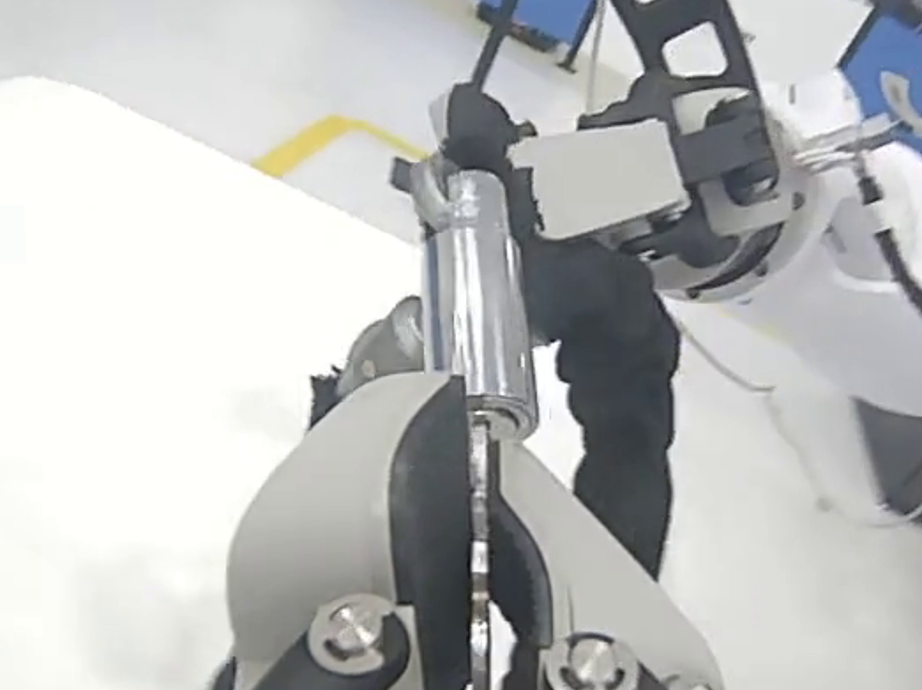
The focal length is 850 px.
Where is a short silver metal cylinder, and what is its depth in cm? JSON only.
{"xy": [474, 295], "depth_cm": 14.5}
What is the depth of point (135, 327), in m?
0.476
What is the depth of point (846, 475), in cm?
236.4
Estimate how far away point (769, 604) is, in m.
1.841
